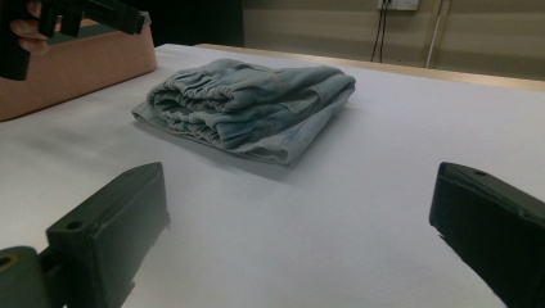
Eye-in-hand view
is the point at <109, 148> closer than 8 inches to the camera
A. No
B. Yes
A
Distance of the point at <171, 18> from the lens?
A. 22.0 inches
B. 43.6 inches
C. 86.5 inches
B
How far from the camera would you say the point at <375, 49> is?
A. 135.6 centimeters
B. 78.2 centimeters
A
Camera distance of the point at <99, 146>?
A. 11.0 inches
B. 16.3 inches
A
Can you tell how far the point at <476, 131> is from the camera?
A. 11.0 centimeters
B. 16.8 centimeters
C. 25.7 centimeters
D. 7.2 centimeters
C
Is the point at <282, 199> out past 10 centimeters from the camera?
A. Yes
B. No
A
